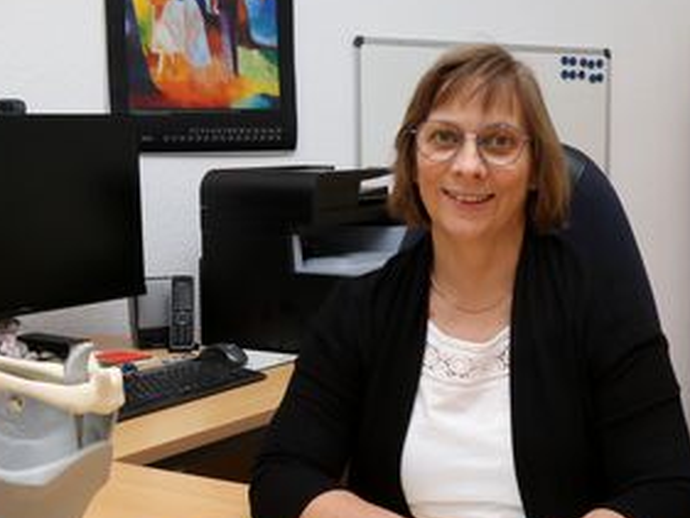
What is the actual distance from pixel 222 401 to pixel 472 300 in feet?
2.25

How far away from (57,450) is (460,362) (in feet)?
2.61

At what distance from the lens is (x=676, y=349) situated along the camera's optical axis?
4.23m

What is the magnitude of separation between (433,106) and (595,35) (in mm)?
2398

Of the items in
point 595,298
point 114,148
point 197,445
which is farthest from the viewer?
point 114,148

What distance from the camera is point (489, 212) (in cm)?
168

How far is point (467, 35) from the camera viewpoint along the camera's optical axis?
361 cm

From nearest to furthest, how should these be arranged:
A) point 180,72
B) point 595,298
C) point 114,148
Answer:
1. point 595,298
2. point 114,148
3. point 180,72

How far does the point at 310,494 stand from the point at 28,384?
586 mm

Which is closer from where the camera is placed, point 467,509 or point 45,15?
point 467,509

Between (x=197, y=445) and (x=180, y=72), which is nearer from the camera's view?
(x=197, y=445)

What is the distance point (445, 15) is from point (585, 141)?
717 millimetres

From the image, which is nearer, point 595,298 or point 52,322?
point 595,298

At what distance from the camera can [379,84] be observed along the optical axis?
337 cm

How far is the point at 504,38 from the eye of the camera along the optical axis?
3710 millimetres

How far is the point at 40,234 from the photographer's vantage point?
2.33 meters

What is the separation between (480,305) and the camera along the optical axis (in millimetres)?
1735

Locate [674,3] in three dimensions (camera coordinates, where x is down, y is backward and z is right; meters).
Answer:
(-0.89, -4.13, 1.14)

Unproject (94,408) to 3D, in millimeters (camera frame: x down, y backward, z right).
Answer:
(126, -1017, -210)

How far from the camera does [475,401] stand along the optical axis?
169 cm

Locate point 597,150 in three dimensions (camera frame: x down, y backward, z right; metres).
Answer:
(-0.36, -3.97, 0.84)

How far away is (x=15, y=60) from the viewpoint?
2663 millimetres

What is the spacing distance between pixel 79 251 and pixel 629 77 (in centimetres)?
229
